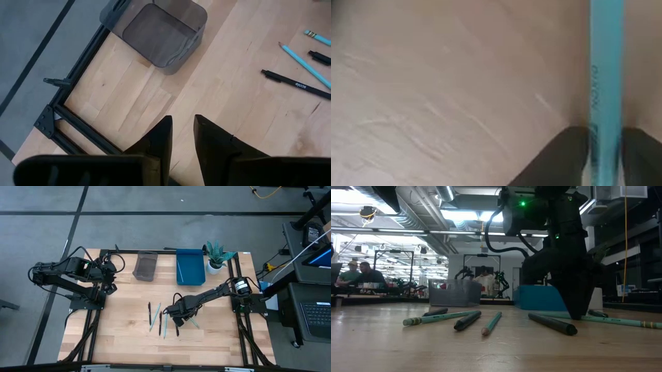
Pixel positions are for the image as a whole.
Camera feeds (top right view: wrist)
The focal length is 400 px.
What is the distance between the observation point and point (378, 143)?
11.0cm

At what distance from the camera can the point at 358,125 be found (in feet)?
0.35

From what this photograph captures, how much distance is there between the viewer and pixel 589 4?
0.09 meters

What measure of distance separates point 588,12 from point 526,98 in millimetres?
26

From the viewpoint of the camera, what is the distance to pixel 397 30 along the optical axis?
9.4 centimetres

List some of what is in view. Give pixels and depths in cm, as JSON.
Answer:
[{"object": "tabletop", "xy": [460, 44], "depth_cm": 9.4}, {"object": "teal pencil", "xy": [607, 5], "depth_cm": 8.5}]

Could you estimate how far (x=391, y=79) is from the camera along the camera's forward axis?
3.96 inches

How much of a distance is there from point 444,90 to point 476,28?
0.060 ft

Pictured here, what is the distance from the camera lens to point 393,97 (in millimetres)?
103

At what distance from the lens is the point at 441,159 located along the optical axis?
0.11 metres

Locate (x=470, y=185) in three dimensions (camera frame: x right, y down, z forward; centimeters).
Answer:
(-0.7, 2.5, 11.5)

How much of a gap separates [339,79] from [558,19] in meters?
0.05

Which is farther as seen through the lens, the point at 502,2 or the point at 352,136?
the point at 352,136

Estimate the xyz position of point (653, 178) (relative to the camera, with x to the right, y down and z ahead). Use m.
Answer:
(0.032, 0.018, 0.079)

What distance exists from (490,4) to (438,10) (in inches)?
0.45

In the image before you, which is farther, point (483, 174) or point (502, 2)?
point (483, 174)

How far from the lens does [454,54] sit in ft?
0.32
